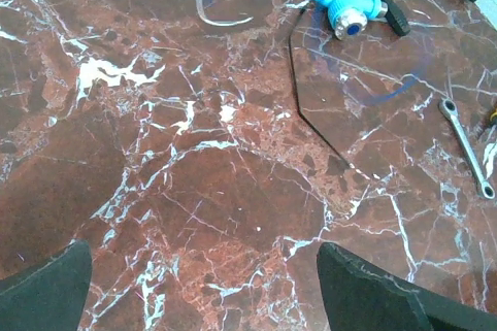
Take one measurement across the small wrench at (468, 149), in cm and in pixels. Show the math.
True size ≈ 13.7 cm
Opposite edges: (443, 99), (492, 198)
Size in pixels = √((492 - 443)² + (198 - 99)²) = 110 px
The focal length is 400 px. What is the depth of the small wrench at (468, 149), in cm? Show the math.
Distance = focal length · true size / size in pixels = 400 · 13.7 / 110 = 49.8 cm
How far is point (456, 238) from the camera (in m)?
0.442
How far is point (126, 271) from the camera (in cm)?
32.0
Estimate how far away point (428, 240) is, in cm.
42.8
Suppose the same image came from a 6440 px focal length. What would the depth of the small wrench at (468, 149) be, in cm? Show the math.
Distance = focal length · true size / size in pixels = 6440 · 13.7 / 110 = 802.1 cm
